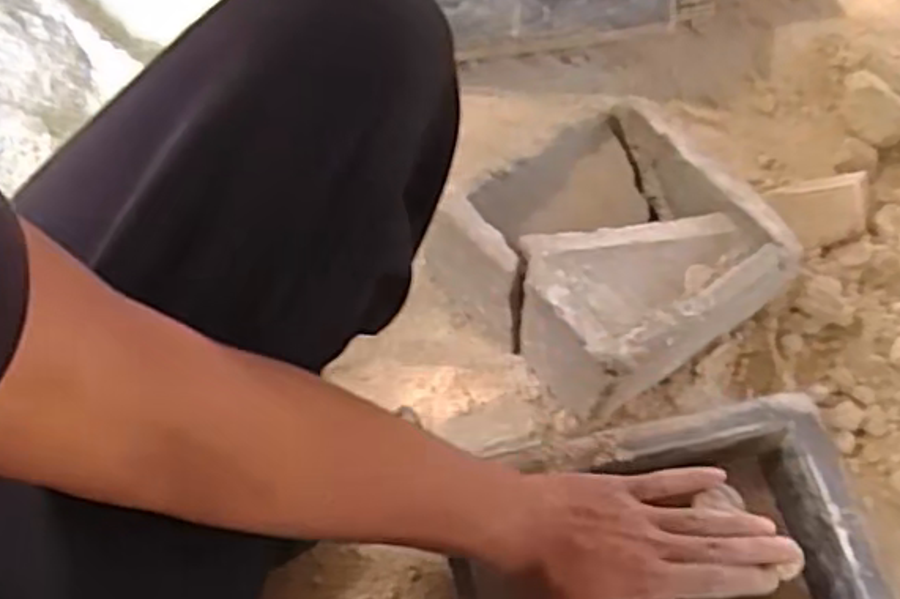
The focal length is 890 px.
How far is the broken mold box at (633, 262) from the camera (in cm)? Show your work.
Edges: (515, 157), (707, 350)
True size ≈ 21.8 cm
Size in pixels = sqrt((707 - 515)^2 + (350 - 157)^2) = 272 px
Distance from the camera = focal length * true size / size in pixels = 890 * 21.8 / 272 = 71.3 cm
